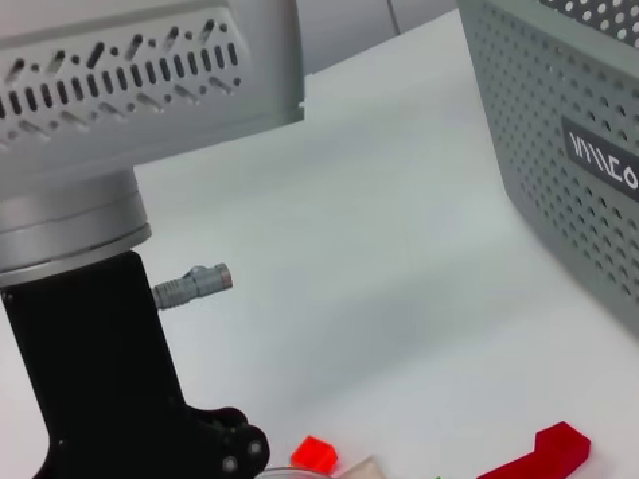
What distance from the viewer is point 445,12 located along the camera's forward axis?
2.571ft

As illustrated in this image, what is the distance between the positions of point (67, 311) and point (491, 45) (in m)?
0.246

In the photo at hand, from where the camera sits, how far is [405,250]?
0.485 metres

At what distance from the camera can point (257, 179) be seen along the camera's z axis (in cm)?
61.6

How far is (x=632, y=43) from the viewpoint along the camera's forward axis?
1.620 ft

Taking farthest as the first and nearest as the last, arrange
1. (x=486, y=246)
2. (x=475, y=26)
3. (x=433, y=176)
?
1. (x=433, y=176)
2. (x=486, y=246)
3. (x=475, y=26)

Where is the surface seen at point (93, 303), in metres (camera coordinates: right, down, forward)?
(-0.064, 0.018, 0.230)

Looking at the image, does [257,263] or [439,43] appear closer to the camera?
[257,263]

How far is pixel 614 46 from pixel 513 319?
0.172 meters

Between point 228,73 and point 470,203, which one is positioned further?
point 470,203

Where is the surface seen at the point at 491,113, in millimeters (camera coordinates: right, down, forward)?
(91, -66, 432)

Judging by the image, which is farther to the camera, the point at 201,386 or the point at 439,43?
the point at 439,43

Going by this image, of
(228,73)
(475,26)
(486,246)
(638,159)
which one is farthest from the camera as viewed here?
(486,246)

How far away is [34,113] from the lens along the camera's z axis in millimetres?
202

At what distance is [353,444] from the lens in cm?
38.1

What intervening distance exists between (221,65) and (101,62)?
30 millimetres

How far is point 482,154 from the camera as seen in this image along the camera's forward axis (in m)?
0.541

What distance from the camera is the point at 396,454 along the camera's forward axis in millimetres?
369

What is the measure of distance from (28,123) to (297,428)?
24.1cm

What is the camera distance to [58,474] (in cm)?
23.6

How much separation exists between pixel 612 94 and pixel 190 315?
30.0cm

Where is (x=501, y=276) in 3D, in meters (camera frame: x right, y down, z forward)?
(0.098, 0.020, 0.440)

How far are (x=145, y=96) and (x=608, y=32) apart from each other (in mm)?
363
